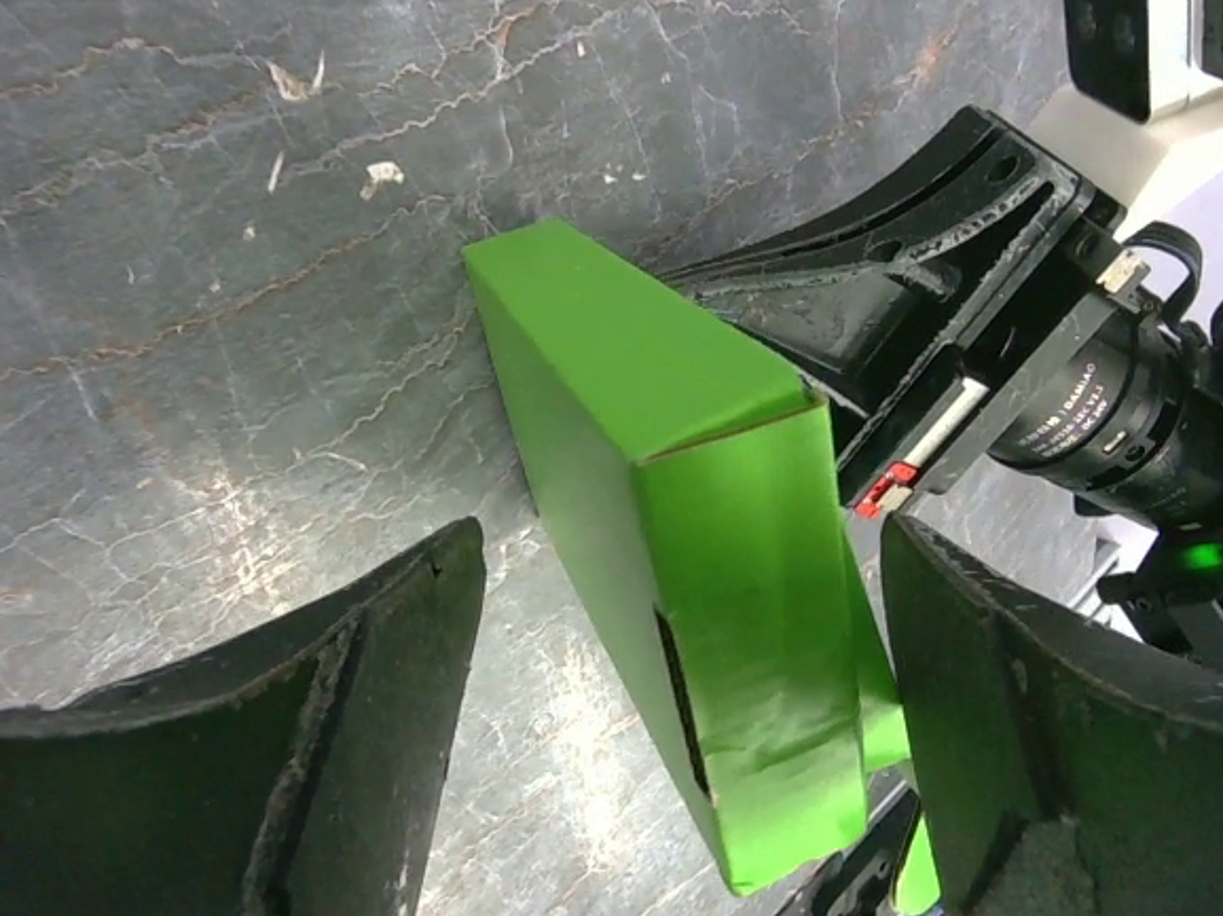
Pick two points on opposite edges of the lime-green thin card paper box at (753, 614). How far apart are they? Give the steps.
Physical span ~ 13.3 cm
Edge pixels: (577, 232), (856, 837)
Span in pixels = sqrt((856 - 577)**2 + (837 - 232)**2) = 666 px
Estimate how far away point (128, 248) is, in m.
0.151
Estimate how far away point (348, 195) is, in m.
0.177
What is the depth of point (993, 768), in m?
0.093
